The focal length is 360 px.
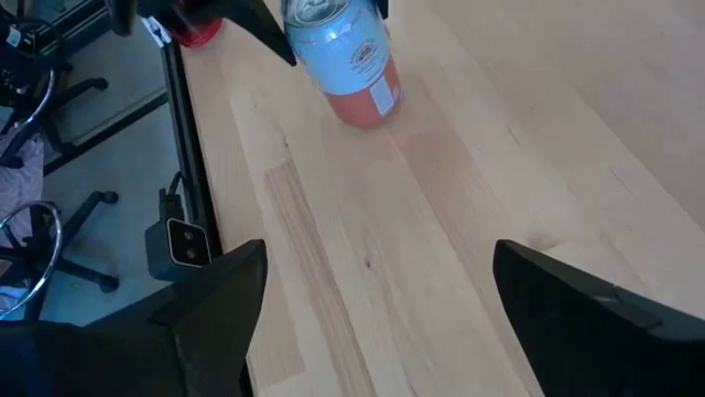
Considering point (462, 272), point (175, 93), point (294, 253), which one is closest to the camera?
point (462, 272)

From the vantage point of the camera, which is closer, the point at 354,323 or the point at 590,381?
the point at 590,381

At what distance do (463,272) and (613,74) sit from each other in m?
0.192

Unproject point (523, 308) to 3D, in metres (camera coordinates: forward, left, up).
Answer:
(0.092, -0.044, -0.028)

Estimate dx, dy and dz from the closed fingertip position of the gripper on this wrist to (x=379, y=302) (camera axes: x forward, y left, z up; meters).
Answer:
(0.164, -0.010, -0.060)

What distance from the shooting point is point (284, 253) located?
0.314 meters

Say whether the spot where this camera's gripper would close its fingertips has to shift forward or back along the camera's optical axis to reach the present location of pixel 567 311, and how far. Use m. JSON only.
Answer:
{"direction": "back", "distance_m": 0.033}

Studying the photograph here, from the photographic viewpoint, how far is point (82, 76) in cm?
203.3

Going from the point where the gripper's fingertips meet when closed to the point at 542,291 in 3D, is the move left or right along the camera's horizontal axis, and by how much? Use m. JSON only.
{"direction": "right", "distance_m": 0.035}

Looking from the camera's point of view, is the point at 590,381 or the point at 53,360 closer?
the point at 53,360

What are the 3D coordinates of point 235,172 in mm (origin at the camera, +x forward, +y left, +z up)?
(364, 118, 27)

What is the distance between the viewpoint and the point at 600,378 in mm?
68

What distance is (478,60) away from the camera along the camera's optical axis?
1.036 ft

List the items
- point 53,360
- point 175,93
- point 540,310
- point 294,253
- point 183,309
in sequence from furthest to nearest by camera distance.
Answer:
point 175,93
point 294,253
point 540,310
point 183,309
point 53,360

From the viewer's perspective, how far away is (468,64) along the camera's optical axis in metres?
0.317

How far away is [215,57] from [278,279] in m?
0.292

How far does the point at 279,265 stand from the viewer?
1.023 ft

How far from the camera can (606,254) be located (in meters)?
0.235

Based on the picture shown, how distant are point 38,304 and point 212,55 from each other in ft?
5.273

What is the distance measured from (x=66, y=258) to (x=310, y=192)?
1753 millimetres

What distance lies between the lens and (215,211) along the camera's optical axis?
356 mm

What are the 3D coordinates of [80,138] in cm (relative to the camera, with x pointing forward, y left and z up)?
(182.8, 139.2, 31.2)

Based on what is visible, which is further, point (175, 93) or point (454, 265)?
point (175, 93)

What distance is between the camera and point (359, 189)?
0.311 m

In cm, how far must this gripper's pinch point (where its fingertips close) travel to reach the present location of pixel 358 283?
18.1

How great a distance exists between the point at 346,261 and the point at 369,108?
126mm

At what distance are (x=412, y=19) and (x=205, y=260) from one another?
30.2 cm
